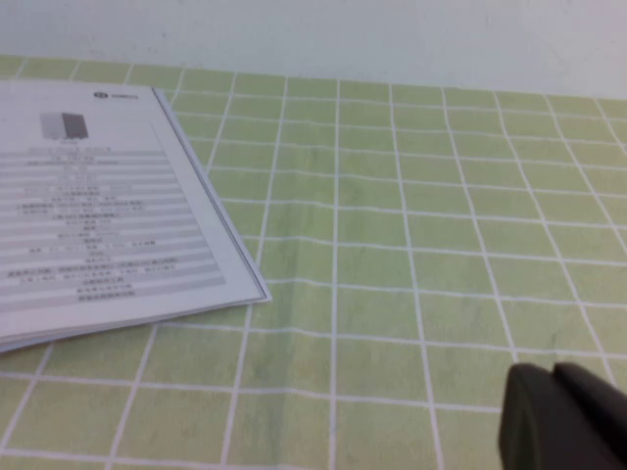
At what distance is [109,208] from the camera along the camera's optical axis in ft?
1.250

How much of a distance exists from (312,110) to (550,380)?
1.441 ft

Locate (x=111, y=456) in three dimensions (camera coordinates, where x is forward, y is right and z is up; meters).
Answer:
(0.259, -0.086, -0.090)

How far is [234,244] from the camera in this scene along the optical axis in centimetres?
37.3

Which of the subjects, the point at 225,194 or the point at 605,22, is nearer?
the point at 225,194

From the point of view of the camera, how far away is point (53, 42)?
552mm

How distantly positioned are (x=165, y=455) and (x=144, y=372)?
0.048 m

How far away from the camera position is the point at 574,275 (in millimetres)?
372

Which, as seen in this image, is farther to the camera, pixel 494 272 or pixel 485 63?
pixel 485 63

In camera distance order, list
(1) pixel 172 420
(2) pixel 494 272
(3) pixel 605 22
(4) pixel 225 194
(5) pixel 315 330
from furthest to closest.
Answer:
(3) pixel 605 22 → (4) pixel 225 194 → (2) pixel 494 272 → (5) pixel 315 330 → (1) pixel 172 420

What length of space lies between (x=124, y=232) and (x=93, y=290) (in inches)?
2.15

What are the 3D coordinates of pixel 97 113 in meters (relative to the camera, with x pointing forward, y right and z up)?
(0.481, -0.172, 0.108)

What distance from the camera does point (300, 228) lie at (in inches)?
15.35

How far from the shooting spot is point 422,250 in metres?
0.381

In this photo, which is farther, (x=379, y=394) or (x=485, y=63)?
(x=485, y=63)

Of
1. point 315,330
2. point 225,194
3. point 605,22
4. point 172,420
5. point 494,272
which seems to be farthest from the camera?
point 605,22

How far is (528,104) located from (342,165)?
21.4cm

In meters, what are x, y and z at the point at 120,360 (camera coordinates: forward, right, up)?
(0.298, -0.095, -0.056)

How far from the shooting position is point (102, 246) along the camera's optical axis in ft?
1.151

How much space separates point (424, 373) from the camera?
30.5 cm

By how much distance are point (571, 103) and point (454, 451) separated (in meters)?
0.408

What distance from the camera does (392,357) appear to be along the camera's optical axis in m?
0.311

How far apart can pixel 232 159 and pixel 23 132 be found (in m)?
0.154
